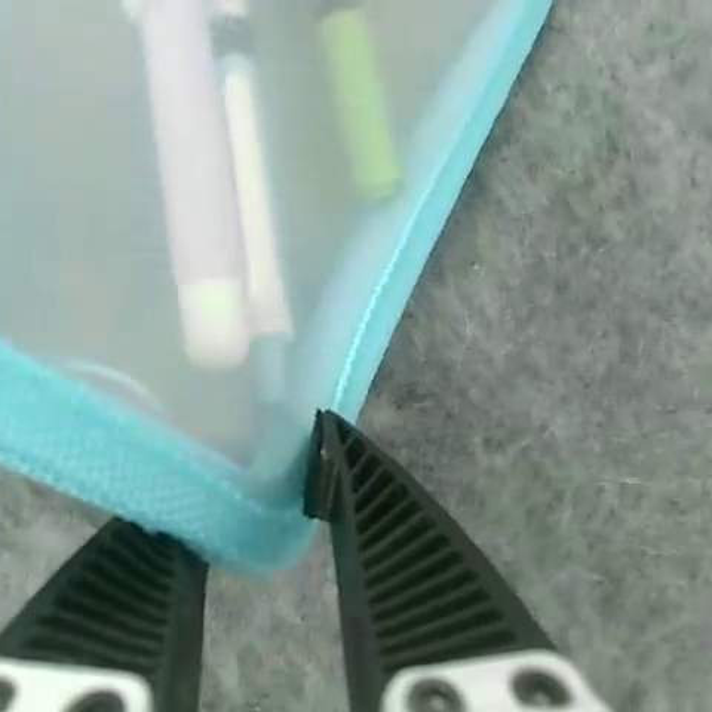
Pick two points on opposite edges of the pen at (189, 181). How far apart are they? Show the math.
Physical size ~ 1.7 cm
Edges: (160, 187), (233, 174)
Apparent size = sqrt((233 - 160)**2 + (187 - 174)**2) = 74 px
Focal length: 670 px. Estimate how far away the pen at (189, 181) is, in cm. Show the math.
Depth = focal length * physical size / apparent size = 670 * 1.7 / 74 = 15.4 cm
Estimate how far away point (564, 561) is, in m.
0.193
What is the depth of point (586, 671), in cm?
19.6
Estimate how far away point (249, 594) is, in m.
0.176
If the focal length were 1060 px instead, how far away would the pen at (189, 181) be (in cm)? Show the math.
Depth = focal length * physical size / apparent size = 1060 * 1.7 / 74 = 24.4 cm
